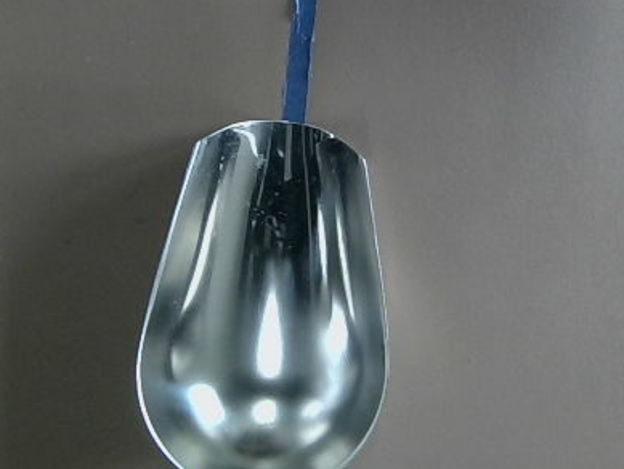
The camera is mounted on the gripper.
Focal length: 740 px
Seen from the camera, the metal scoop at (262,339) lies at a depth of 0.302 meters.
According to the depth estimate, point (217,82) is 0.318 meters from the camera.
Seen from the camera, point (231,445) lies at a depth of 0.297 meters.
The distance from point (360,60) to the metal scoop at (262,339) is 0.125 meters.
